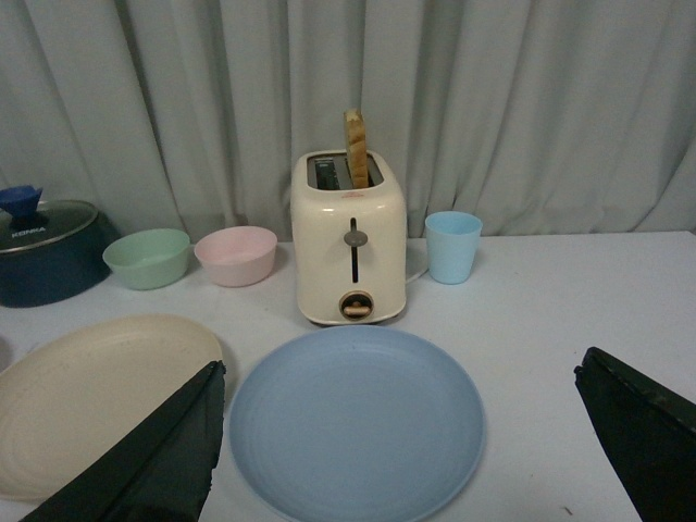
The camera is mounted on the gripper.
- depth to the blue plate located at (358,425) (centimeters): 39
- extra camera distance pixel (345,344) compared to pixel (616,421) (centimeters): 39
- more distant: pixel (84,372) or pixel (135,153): pixel (135,153)
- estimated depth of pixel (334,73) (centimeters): 57
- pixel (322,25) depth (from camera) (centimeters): 53
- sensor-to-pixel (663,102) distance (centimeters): 60
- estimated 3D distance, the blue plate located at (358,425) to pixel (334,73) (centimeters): 44
